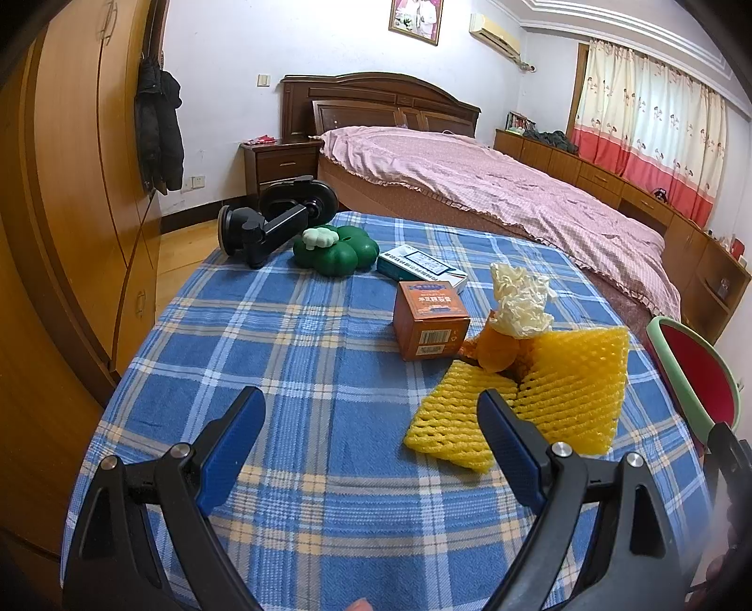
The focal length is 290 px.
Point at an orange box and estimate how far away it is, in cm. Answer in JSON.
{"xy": [430, 317], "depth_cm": 19.6}
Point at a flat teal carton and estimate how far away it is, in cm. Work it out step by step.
Pixel: (421, 268)
Edge pixels: (379, 256), (466, 283)
Size in pixels = sqrt((466 - 379)**2 + (283 - 256)**2) = 91 px
Real size ~ 9.6 cm
Depth = focal length * real size / size in pixels = 290 * 9.6 / 91 = 30.6 cm
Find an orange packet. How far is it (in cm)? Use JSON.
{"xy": [495, 350], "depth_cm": 20.0}
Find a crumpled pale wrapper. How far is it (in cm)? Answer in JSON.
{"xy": [519, 299], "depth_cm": 17.6}
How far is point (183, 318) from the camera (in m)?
0.229
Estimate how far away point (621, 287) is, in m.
0.578
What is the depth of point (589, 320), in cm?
28.6
